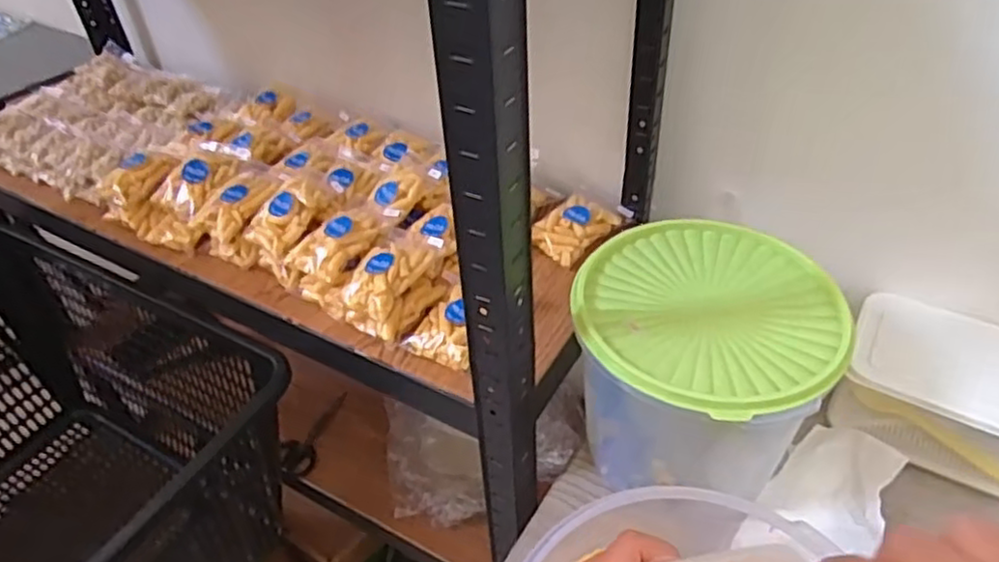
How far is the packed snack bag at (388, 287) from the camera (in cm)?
66.0
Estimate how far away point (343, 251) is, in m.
0.666
